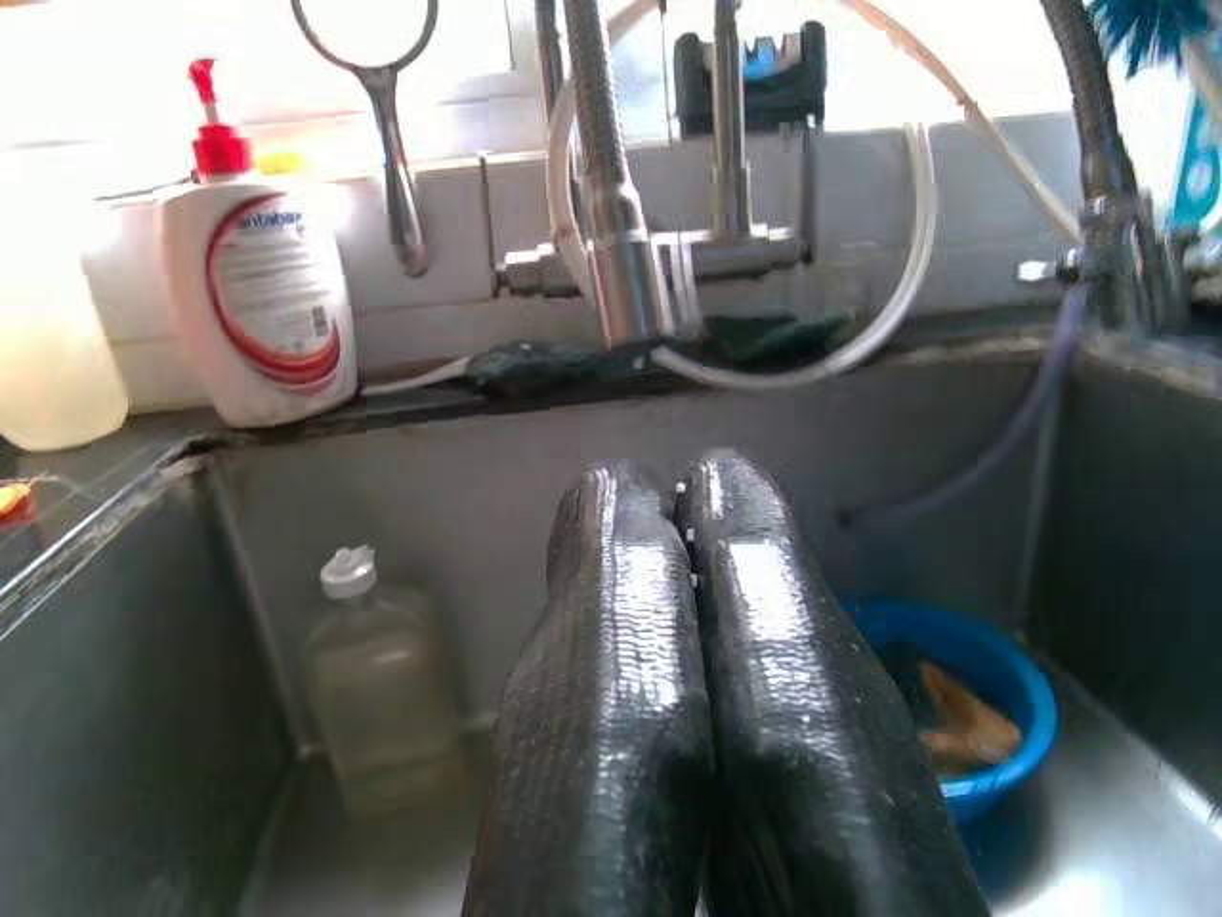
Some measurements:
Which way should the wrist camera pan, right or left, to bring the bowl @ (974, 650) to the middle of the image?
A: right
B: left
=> A: right
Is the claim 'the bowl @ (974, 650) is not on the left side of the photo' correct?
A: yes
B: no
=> A: yes
